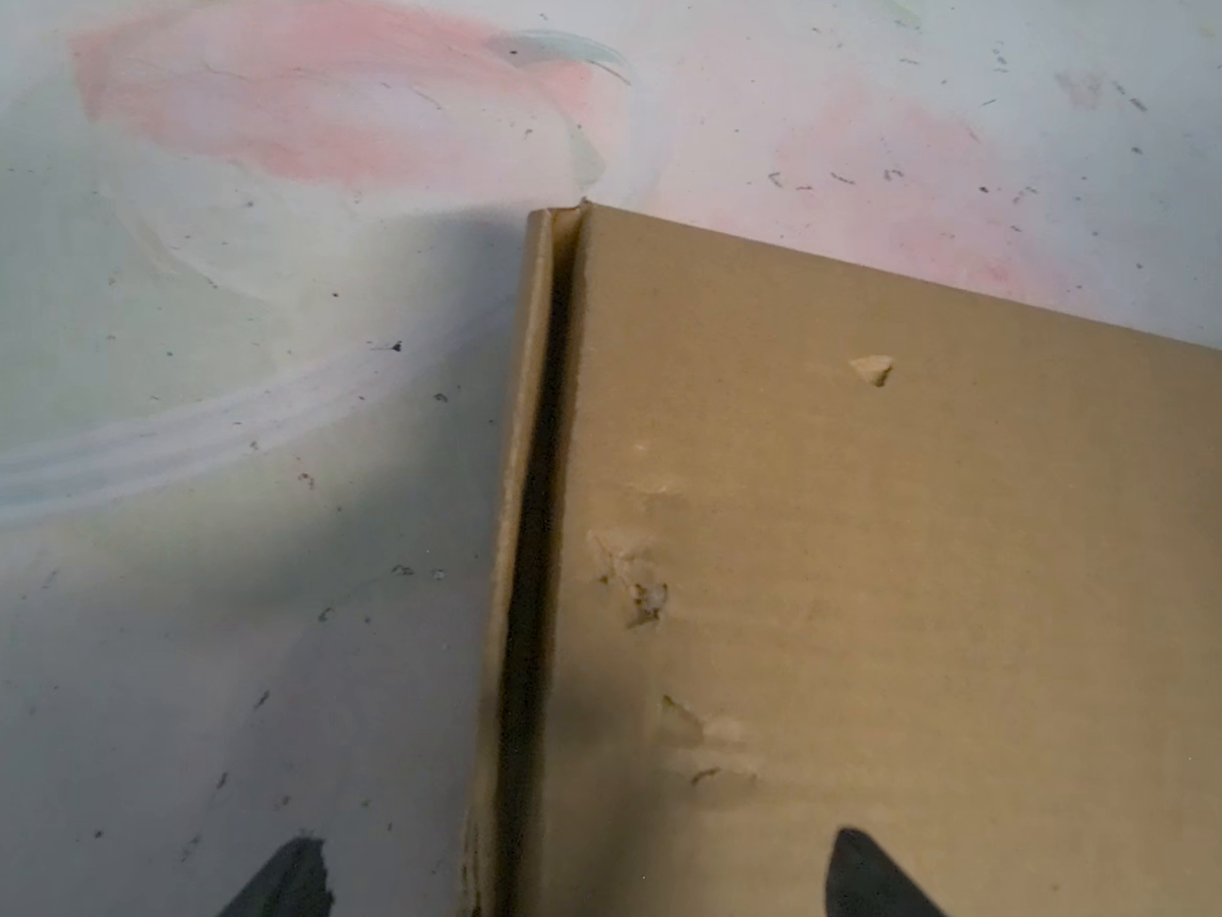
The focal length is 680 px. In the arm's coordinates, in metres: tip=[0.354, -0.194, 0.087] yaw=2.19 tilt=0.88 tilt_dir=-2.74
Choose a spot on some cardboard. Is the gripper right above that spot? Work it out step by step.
Cardboard: at (1013, 586)
Going straight down, the gripper lands at: (518, 844)
Gap right in the picture ≈ 0.116 m
Gap up in the picture ≈ 0.047 m
Picture right, in the arm's axes = (cos(yaw), sin(yaw)) = (cos(2.19), sin(2.19)) = (-0.580, 0.814)
Picture up, in the arm's axes = (-sin(yaw), cos(yaw)) = (-0.814, -0.580)
Move = gap right × picture right + gap up × picture up = 0.116 × (-0.580, 0.814) + 0.047 × (-0.814, -0.580) = (-0.106, 0.067) m
Target = tip + move = (0.354, -0.194) + (-0.106, 0.067) = (0.248, -0.127) m
Distance to move = √((-0.106)² + 0.067²) = 0.125 m
Lined up (within 0.02 m)? 0.125 ≥ 0.02, so no
